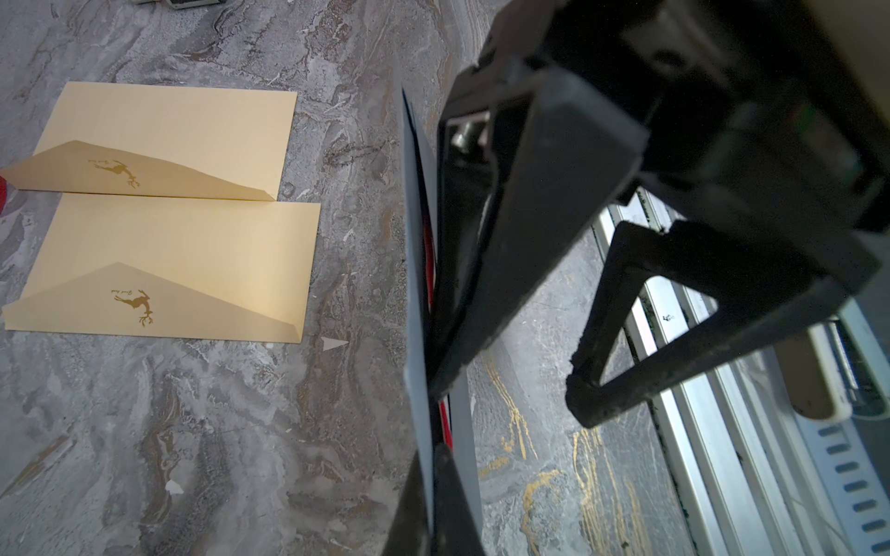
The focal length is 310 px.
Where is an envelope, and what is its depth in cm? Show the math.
Position in the image: (165, 267)
Edges: (157, 336), (163, 197)
Size in pixels = √((163 - 157)² + (336 - 197)²) = 139 px
Physical size ≈ 11.0 cm
Distance from the camera = focal length · physical size / size in pixels = 310 · 11.0 / 139 = 24.5 cm
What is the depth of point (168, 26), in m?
0.315
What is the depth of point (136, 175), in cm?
23.9
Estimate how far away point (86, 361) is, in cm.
22.6
